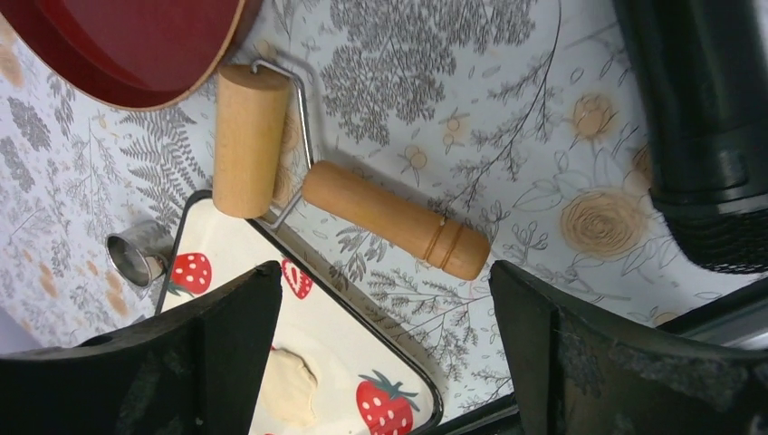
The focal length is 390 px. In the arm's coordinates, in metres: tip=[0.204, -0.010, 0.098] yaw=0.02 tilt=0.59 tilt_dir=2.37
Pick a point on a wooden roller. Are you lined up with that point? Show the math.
Wooden roller: pixel (394, 222)
Where the gripper would land: (458, 185)
Gap right in the image ≈ -0.027 m
Gap up in the image ≈ -0.016 m
Image right, in the arm's axes = (cos(yaw), sin(yaw)) = (cos(0.02), sin(0.02)) = (1.000, 0.020)
Image up, in the arm's axes = (-sin(yaw), cos(yaw)) = (-0.020, 1.000)
Move = gap right · image right + gap up · image up = -0.027 · (1.000, 0.020) + (-0.016) · (-0.020, 1.000) = (-0.027, -0.017) m
Target = tip + move = (0.204, -0.010) + (-0.027, -0.017) = (0.177, -0.027) m
Length of the move = √((-0.027)² + (-0.017)²) = 0.032 m
Lined up (within 0.02 m)? 0.032 ≥ 0.02, so no
